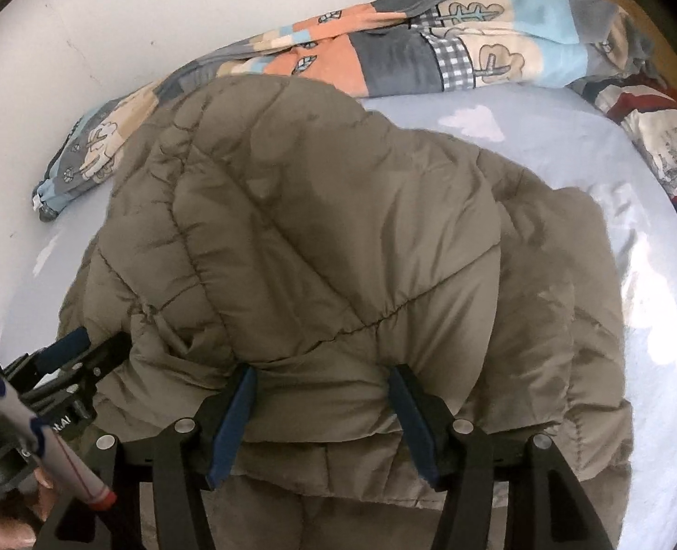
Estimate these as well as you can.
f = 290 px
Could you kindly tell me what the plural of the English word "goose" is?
Geese
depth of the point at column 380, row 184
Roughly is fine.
Approximately 117 mm.
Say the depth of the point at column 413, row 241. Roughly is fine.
Roughly 113 mm from the viewpoint.
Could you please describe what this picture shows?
A puffy, quilted brownish-grey item lies bunched up on a light blue sheet with white cloud-like shapes, with black gripper parts reaching in from the bottom and left and patterned fabric behind.
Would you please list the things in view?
A quilted brownish-grey item, a light blue sheet, colourful patterned fabric, a pale wall, black and blue gripper parts, a white pen-like object with a red tip, and part of a hand.
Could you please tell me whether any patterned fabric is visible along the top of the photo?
Yes, there is patterned fabric along the top.
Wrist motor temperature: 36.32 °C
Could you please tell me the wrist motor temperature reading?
36.32 °C
